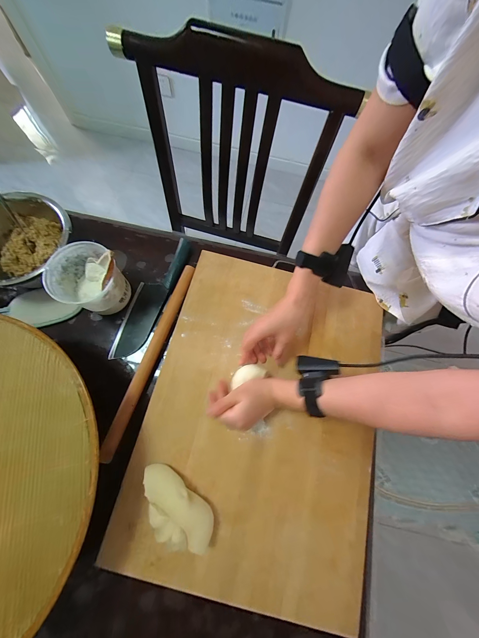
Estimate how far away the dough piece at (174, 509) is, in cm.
35.4
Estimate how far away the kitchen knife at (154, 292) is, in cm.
49.7
